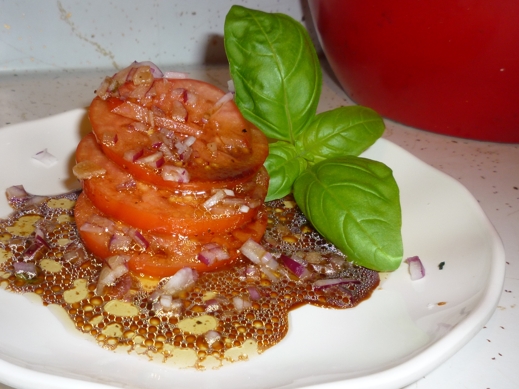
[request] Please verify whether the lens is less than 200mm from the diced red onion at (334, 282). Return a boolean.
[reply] False
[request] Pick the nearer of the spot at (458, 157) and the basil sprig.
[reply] basil sprig
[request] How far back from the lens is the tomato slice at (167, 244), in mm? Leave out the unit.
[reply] 247
